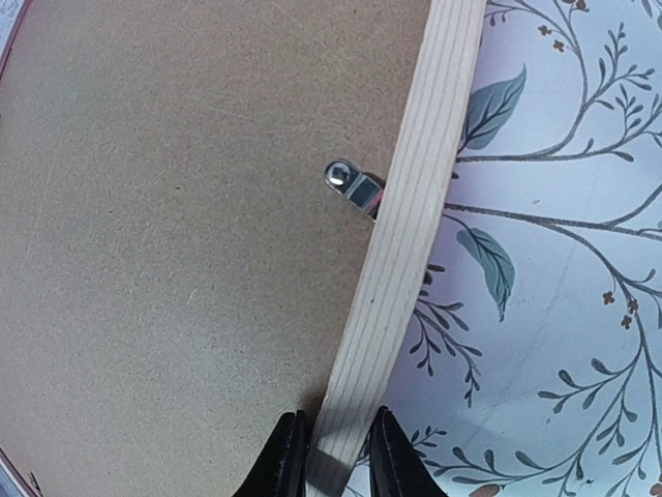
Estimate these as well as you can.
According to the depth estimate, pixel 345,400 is 8.4 centimetres from the camera.
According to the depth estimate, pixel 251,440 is 10.3 centimetres from the camera.
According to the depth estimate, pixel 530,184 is 8.8 centimetres from the camera.
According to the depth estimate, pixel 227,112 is 10.4 centimetres from the camera.
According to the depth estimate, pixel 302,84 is 9.8 centimetres from the camera.
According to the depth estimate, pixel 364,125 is 9.4 centimetres from the camera.
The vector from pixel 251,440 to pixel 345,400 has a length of 4.4 centimetres.
